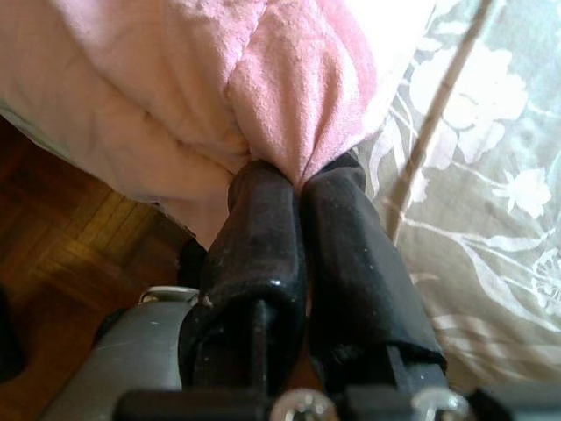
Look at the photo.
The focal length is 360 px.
Of the two, the pink blanket at (x=298, y=96) and the grey flowered sheet at (x=473, y=210), which is closest to the camera?
Answer: pink blanket
Which one is deeper in the image, the spot at (x=156, y=146) or the spot at (x=473, y=295)?
Answer: spot at (x=473, y=295)
What's the distance from my viewpoint to the spot at (x=291, y=82), in mm?
Answer: 73
Is the spot at (x=70, y=283) more distant from the camera than 400mm? Write 1 for yes and 0 for no.
Answer: 1
Compare the spot at (x=450, y=208) with the spot at (x=81, y=287): which one is closer to the camera?
Answer: spot at (x=450, y=208)
